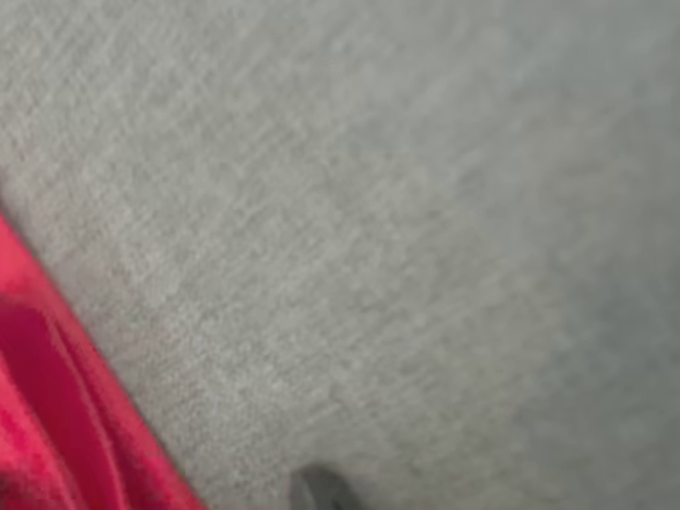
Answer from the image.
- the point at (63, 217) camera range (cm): 10.6
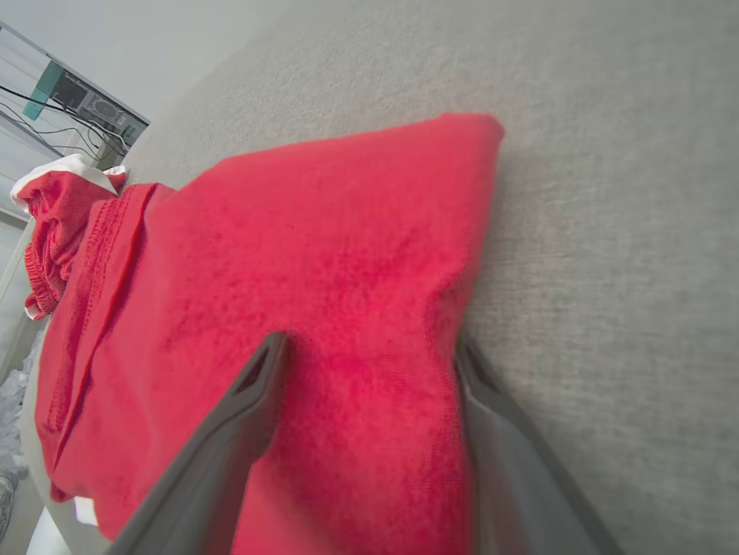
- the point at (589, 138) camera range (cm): 9.4
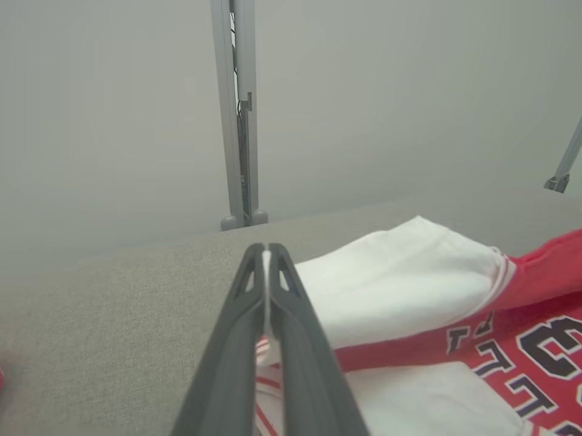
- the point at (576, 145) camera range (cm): 96.8
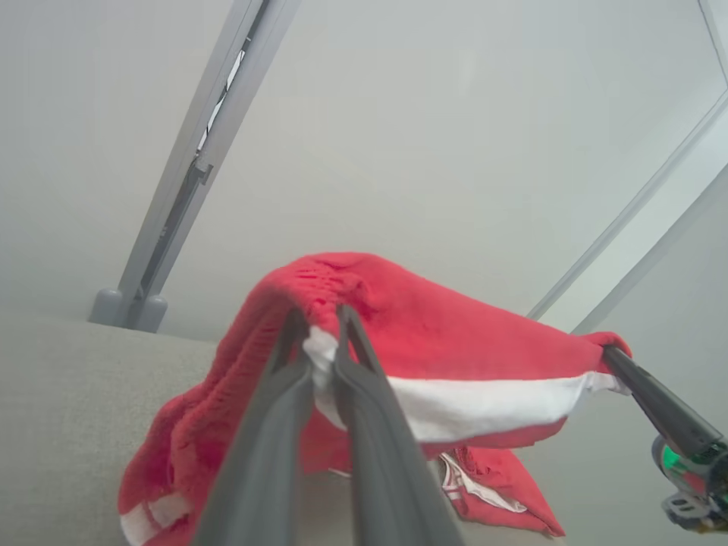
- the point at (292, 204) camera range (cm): 66.4
